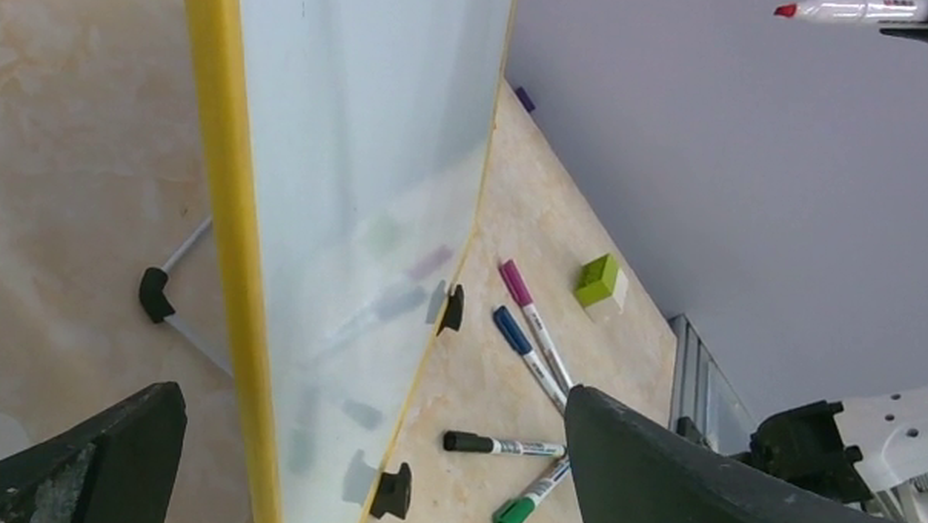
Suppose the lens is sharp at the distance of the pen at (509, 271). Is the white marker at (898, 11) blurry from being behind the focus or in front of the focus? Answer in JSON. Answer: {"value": "in front of the focus"}
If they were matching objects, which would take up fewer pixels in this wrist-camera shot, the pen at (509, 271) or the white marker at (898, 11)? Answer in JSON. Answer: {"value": "the pen"}
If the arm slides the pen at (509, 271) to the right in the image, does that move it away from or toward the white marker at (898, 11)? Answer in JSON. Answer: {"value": "toward"}
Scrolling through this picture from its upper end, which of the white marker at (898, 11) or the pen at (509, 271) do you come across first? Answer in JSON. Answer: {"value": "the white marker"}
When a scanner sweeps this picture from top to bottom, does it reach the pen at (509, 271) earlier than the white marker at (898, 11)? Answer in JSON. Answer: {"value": "no"}
